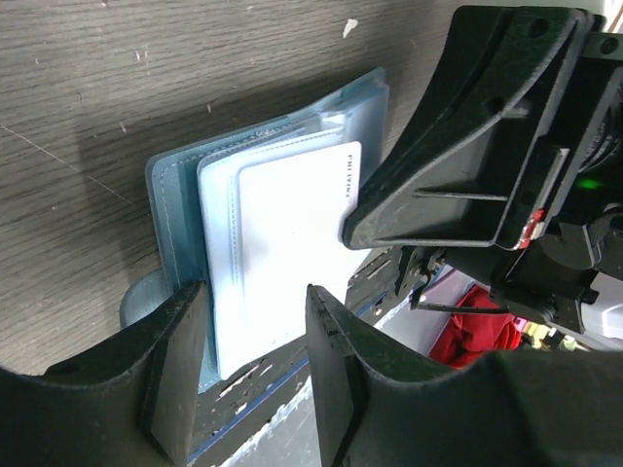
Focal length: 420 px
> Does the hand's line of travel pass the whitish card @ [290, 219] at a distance of 40mm or less?
yes
> Robot, how far forward along the gripper's axis is the whitish card @ [290, 219] from your fingertips (millimeters)?
Looking down the gripper's axis, the fingertips are behind the whitish card @ [290, 219] by 23mm.
